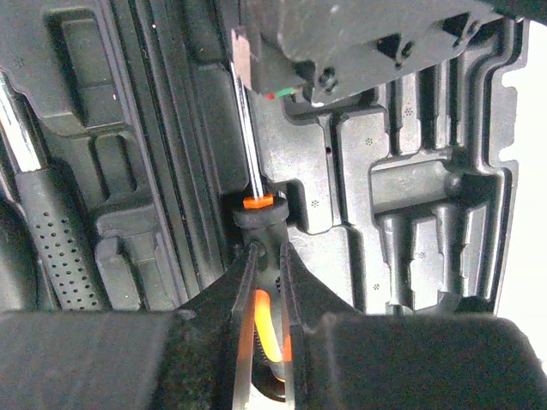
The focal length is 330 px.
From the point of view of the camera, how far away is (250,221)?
0.128 metres

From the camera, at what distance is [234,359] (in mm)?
63

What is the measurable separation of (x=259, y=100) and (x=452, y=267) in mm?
128

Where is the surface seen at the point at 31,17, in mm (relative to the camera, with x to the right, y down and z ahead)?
(-74, -57, 102)

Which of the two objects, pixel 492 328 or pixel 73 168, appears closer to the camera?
pixel 492 328

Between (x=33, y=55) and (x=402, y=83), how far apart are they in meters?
0.131

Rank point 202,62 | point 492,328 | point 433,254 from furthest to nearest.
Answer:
point 433,254
point 202,62
point 492,328

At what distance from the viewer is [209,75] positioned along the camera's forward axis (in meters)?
0.116

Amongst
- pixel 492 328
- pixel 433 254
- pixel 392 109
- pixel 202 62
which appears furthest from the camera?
pixel 433 254

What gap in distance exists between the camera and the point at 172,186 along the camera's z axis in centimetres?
11.9

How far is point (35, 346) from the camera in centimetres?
3.1

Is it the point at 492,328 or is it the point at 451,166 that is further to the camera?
the point at 451,166

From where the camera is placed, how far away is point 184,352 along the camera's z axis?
40 millimetres

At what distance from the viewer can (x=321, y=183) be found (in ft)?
0.433

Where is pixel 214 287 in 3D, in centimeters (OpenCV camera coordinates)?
(-1.7, 2.3, 9.4)

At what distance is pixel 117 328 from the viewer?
3.3 centimetres

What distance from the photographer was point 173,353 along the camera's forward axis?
0.036m

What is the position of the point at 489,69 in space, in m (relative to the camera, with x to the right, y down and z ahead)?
(0.085, -0.053, 0.130)

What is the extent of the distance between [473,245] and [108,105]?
0.168 m

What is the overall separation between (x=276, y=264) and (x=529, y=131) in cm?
15.0

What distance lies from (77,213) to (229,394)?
0.090 m

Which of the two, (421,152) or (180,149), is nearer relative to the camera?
(180,149)

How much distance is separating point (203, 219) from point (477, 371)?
10.2 cm
